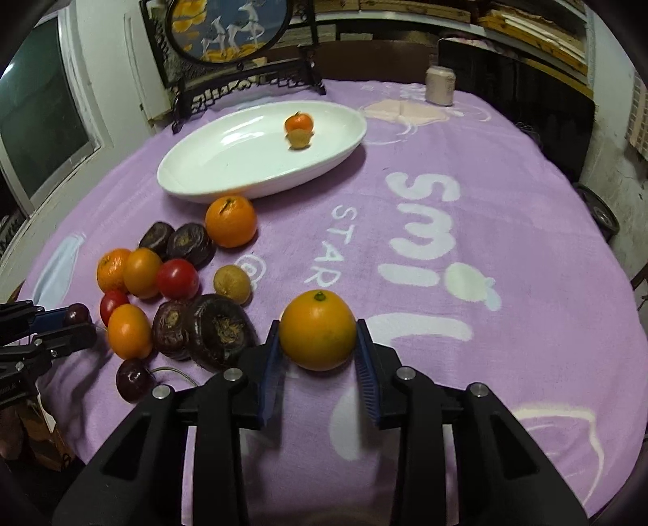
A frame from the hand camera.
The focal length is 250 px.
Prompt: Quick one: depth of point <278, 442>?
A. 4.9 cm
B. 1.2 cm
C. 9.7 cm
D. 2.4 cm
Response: C.

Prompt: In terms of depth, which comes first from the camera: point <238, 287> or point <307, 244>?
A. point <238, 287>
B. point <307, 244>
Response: A.

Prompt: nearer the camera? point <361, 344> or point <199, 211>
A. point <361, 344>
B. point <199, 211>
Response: A.

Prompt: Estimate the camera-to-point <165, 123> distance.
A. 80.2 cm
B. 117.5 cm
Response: B.

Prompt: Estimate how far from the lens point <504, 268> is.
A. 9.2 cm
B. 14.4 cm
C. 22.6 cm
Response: B.

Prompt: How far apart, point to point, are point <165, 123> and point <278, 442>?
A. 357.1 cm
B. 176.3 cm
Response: B.

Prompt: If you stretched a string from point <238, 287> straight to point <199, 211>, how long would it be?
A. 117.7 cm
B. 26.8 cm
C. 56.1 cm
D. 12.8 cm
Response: D.

